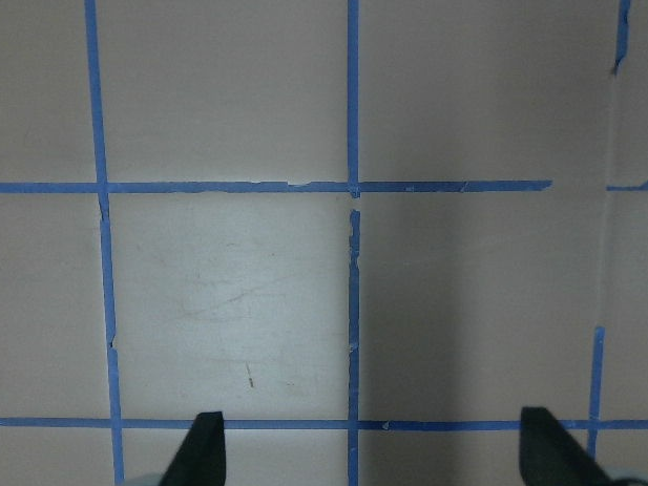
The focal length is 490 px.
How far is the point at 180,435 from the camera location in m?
0.498

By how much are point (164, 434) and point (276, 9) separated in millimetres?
428

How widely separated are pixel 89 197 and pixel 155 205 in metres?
0.064

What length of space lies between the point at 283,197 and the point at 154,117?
0.141 metres

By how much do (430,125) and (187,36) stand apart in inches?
9.35

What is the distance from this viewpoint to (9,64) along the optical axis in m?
0.456

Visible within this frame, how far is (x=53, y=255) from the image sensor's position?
0.478m

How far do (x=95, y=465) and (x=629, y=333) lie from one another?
21.88 inches

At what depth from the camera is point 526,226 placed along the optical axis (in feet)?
1.514

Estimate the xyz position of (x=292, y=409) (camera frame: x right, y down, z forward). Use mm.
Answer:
(-32, 169, 491)

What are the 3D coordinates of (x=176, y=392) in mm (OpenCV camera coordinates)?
(-148, 150, 492)

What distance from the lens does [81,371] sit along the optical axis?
49.2 cm

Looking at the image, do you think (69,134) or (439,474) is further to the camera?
(439,474)

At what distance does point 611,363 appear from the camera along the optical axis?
476 millimetres

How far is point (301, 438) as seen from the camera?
1.623ft

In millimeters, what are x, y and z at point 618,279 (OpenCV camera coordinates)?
(284, 36, 466)

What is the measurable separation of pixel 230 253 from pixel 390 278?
0.157 m

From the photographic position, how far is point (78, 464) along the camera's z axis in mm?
505

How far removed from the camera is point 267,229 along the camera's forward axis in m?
0.469

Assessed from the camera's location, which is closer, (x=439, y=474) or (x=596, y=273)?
(x=596, y=273)
